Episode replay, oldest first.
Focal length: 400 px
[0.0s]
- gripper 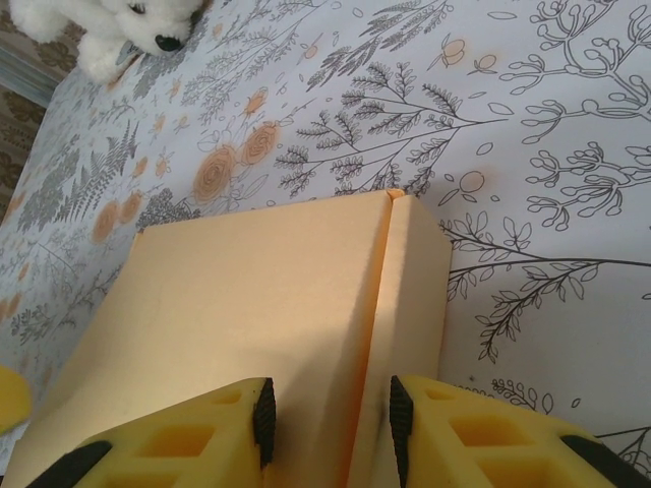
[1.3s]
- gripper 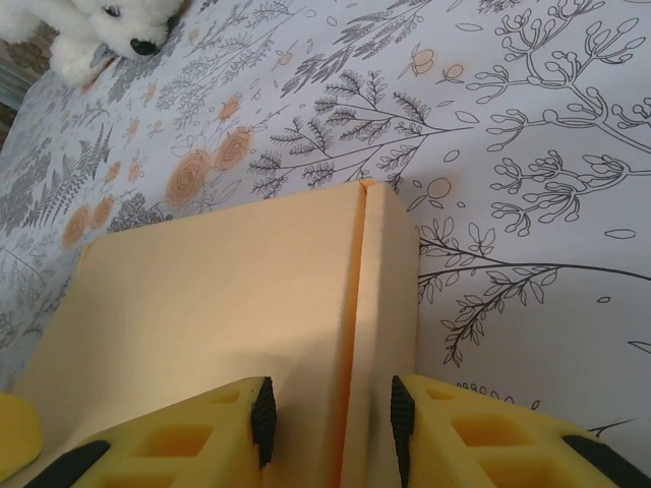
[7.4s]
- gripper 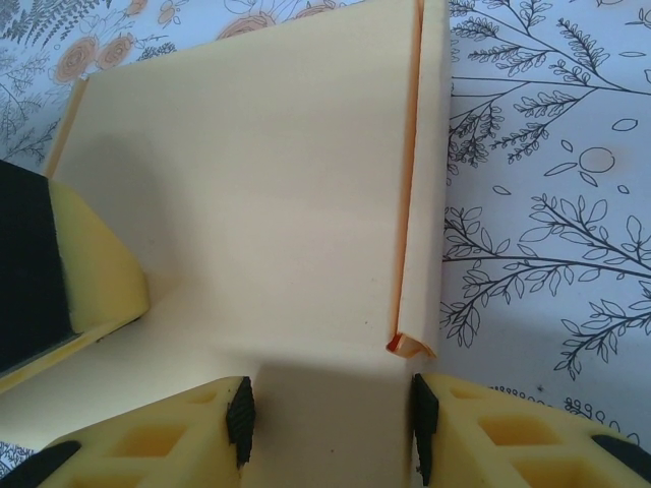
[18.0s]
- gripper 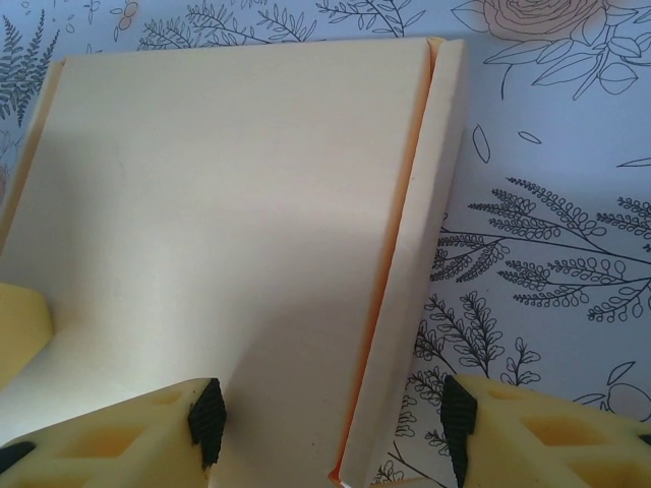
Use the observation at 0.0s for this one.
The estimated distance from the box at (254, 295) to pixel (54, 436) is 10.6 centimeters.
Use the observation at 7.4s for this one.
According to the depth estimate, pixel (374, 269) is 9.6 centimeters from the camera.
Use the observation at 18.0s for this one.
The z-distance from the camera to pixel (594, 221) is 10.9 centimeters.
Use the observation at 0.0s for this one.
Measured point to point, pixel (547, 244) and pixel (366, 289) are 6.3 centimeters apart.
